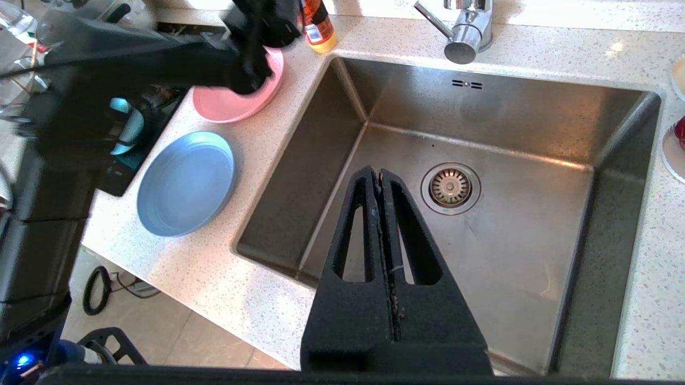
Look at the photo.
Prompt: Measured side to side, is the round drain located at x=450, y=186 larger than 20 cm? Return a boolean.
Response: false

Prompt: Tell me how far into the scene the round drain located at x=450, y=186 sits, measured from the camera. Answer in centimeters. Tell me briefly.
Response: Somewhere near 67.5 cm.

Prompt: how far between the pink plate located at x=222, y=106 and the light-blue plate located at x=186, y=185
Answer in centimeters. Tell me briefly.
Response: Looks like 16.9 cm.

